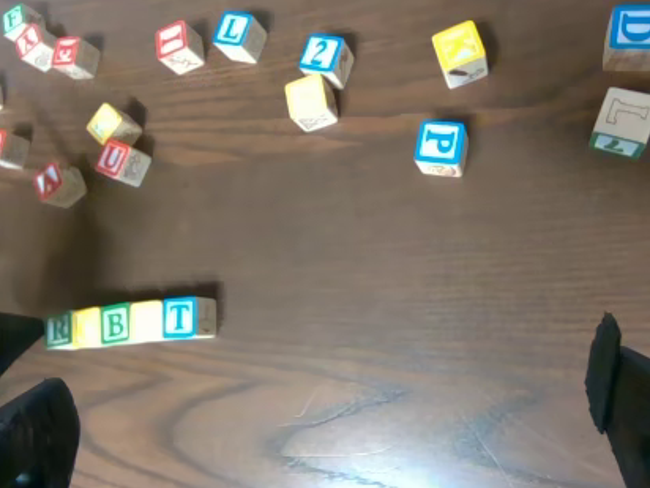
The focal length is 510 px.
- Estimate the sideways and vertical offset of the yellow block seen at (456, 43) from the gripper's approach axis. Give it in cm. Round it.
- Right 9 cm; up 3 cm
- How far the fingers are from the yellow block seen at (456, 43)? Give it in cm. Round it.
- Roughly 32 cm
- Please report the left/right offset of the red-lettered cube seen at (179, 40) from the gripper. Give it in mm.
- Left 126 mm
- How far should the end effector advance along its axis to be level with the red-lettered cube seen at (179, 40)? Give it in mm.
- Roughly 395 mm
